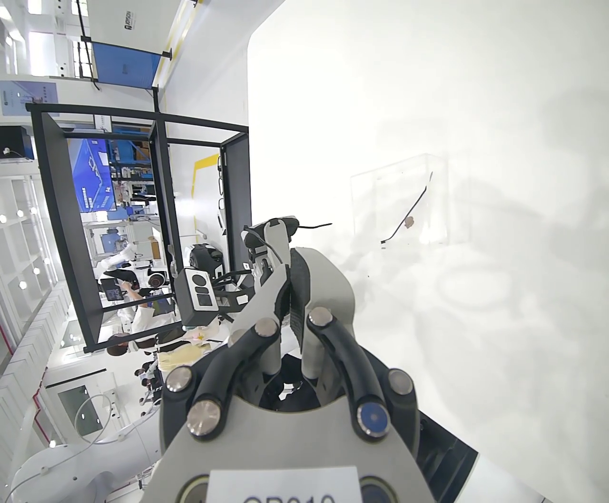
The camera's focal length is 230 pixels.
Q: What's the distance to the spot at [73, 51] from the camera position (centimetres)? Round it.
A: ~320 centimetres.
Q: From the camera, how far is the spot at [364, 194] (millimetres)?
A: ~318 millimetres.
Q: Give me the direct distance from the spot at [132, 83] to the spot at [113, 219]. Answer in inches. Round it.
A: ~96 inches.
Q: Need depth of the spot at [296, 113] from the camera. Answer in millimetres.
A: ~411 millimetres.
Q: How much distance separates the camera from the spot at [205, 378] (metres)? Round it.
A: ~0.07 metres.
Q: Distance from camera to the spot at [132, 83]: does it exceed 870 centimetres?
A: No.
